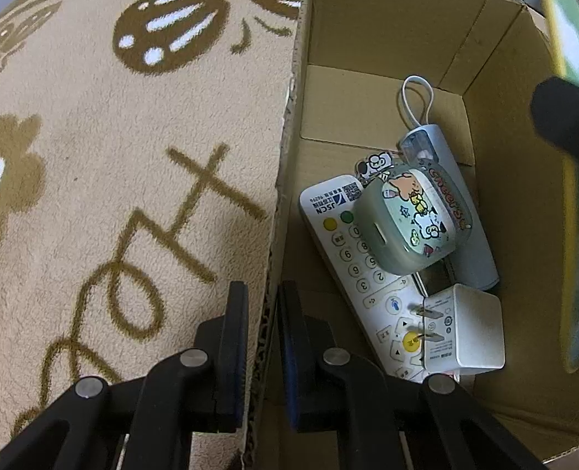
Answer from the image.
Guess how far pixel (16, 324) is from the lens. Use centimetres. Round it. The camera is 17 cm from pixel (16, 324).
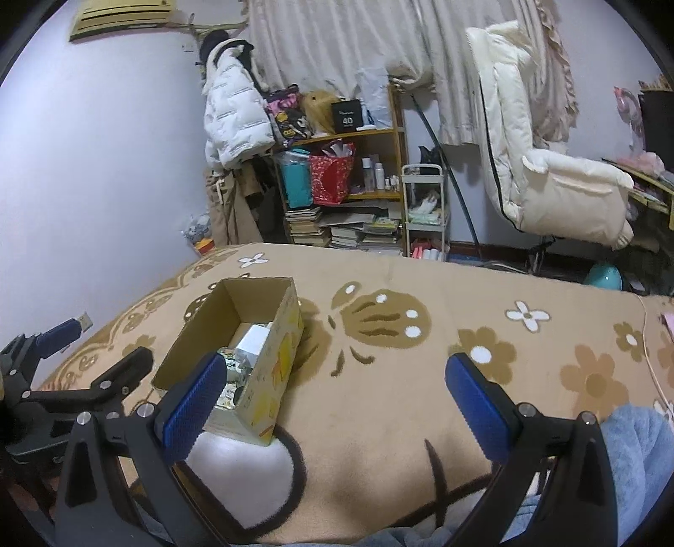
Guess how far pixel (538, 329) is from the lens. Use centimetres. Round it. The camera is 35 cm from pixel (538, 329).
